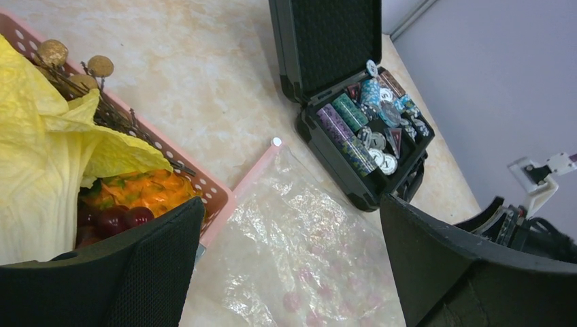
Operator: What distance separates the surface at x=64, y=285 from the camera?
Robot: 6 centimetres.
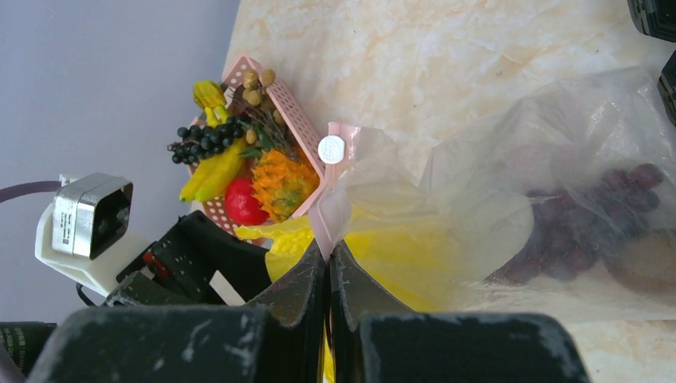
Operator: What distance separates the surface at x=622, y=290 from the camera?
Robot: 29 centimetres.
